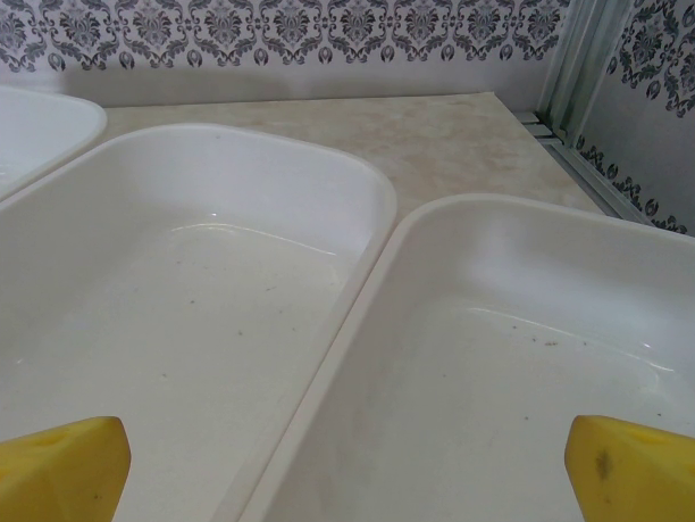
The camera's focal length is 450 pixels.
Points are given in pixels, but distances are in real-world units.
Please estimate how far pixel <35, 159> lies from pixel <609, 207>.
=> 43.7 cm
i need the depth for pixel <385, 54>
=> 42.9 cm
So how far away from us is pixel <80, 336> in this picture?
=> 21.8 cm
